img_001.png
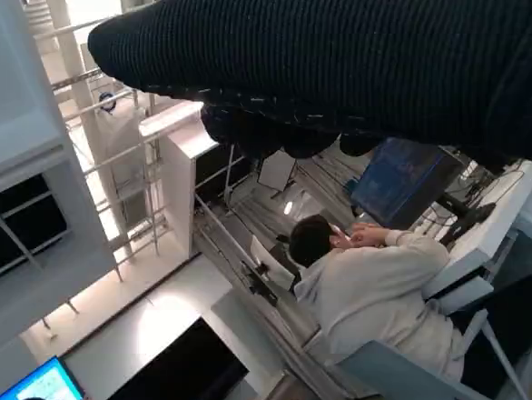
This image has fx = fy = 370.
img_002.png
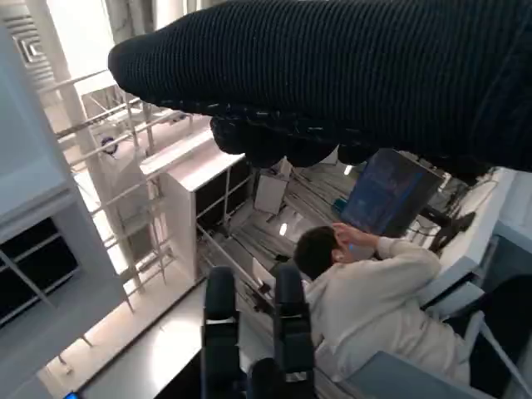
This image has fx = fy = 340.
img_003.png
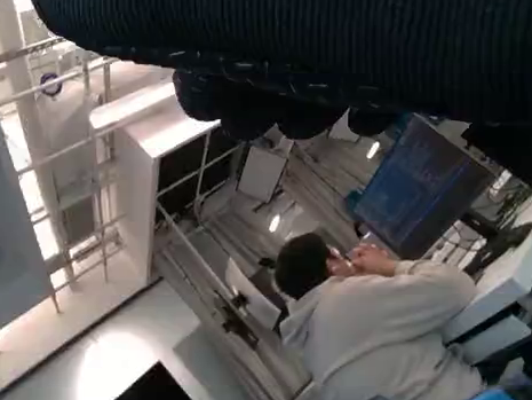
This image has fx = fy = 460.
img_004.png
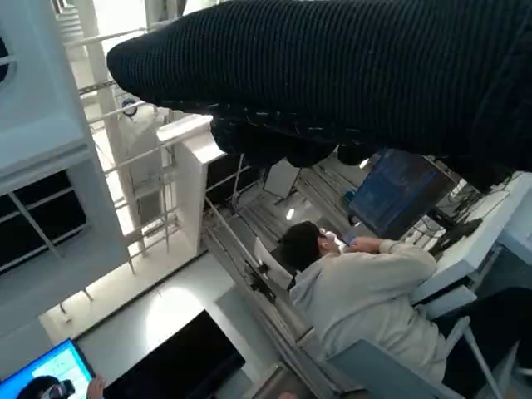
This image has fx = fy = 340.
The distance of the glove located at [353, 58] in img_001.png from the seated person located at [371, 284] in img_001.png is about 114 centimeters.
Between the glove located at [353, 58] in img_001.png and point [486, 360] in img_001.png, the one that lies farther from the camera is point [486, 360] in img_001.png.
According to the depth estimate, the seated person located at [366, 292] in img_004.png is 110 centimeters from the camera.
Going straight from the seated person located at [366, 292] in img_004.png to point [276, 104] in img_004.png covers 113 centimeters.
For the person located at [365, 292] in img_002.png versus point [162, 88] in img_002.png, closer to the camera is point [162, 88] in img_002.png.
